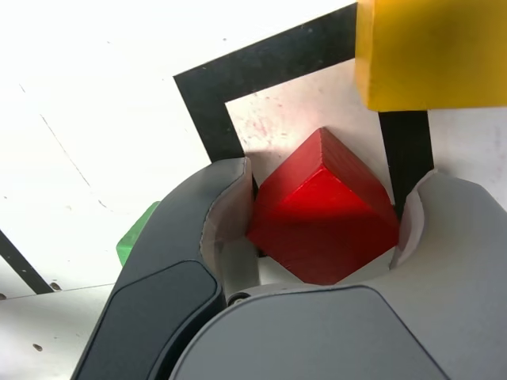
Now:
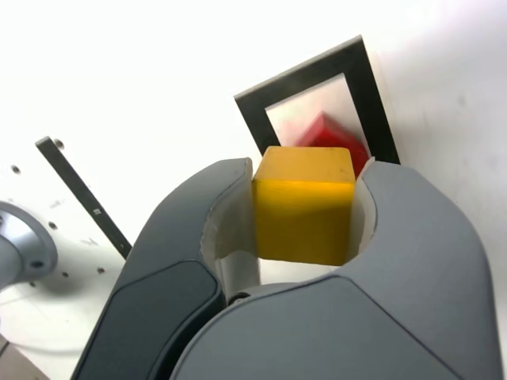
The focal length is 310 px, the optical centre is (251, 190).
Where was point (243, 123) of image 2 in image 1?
[190, 123]
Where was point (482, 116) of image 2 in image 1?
out of view
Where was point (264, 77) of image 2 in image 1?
[227, 48]
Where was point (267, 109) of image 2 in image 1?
[229, 105]
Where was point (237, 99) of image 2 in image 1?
[179, 81]
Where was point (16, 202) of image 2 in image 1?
out of view
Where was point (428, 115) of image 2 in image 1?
out of view
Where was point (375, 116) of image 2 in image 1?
[413, 139]
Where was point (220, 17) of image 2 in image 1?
out of view
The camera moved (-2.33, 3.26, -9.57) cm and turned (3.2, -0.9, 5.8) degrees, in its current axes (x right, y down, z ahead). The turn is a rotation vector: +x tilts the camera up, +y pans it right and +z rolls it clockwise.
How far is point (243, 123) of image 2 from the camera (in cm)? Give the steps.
Same point in image 1: (190, 123)
Lens distortion: small
With the camera's turn undone = (190, 123) rotated by (-3.2, 0.9, -5.8) degrees = (190, 147)
Disparity in x = 190 - 243 = -53 px
Pixels from centre = 190 - 251 = -61 px
Depth = (focal length · move right - pixels from centre · move ahead) / disparity = (310 · (-2.33) - (-61) · (-9.57)) / (-53) = (-722.3 - 583.77) / (-53) = -1306.07 / (-53) = 24.6 cm
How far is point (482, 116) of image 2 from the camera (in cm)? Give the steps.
Same point in image 1: out of view, so can't triangulate
Estimated depth ≈ 21.4 cm
